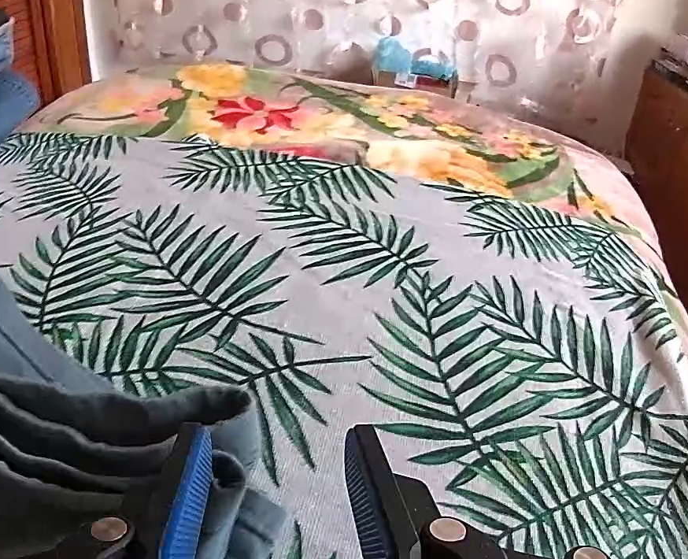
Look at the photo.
Q1. How far do you reckon the spot at <599, 332> is from the spot at <350, 275> (cm)?
A1. ~14.8 cm

Q2. How far do you reckon the spot at <518, 301> is from the spot at <586, 424> (cm)?
A2. ~8.5 cm

Q3. How far do you reckon the spot at <631, 158> is from the spot at <585, 326> (cm)?
A3. ~200.1 cm

